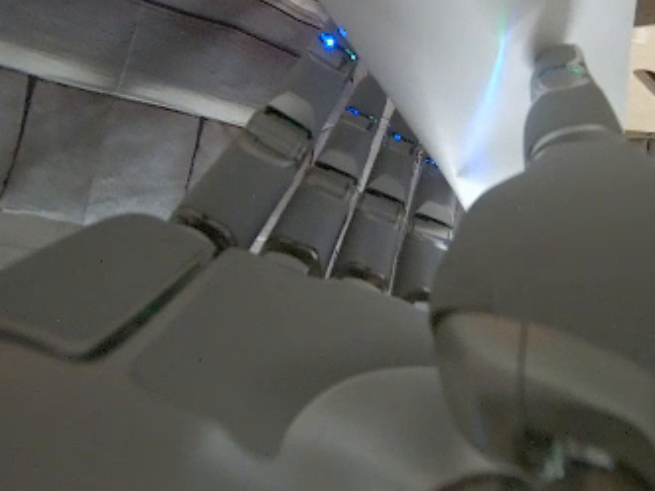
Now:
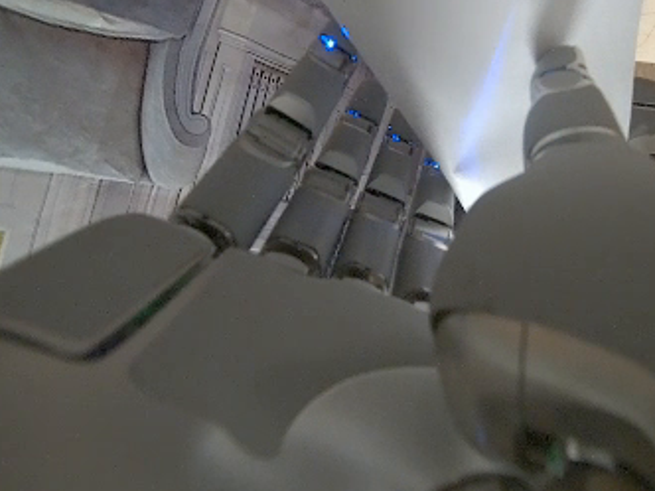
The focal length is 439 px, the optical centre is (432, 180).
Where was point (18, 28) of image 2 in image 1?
[233, 135]
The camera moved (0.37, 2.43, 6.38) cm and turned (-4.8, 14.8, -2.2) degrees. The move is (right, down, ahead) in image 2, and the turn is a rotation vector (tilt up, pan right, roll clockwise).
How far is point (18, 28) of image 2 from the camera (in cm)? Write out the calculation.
In image 1: (233, 135)
Lens distortion: small, but non-square pixels can throw off triangulation
Depth by eye ~ 45.2 cm
